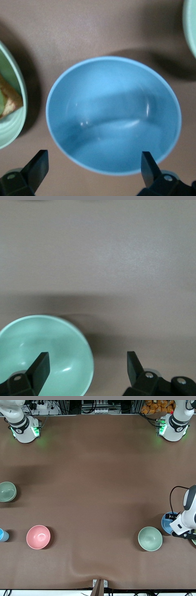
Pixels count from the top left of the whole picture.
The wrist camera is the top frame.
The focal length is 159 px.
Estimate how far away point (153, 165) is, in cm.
12.2
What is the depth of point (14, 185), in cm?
9.2
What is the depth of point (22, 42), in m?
0.191
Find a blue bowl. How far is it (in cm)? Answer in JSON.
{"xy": [113, 114], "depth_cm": 20.9}
